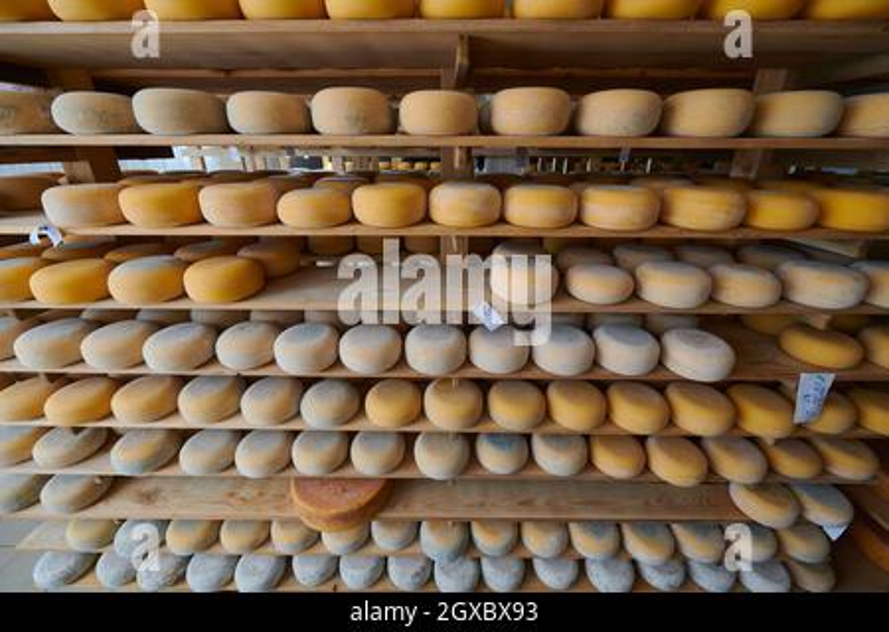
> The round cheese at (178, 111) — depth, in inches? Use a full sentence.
Along the camera's viewing axis, the round cheese at (178, 111) is 46.7 in out.
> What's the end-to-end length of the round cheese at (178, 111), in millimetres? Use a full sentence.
From one end to the other, the round cheese at (178, 111) is roughly 250 mm.
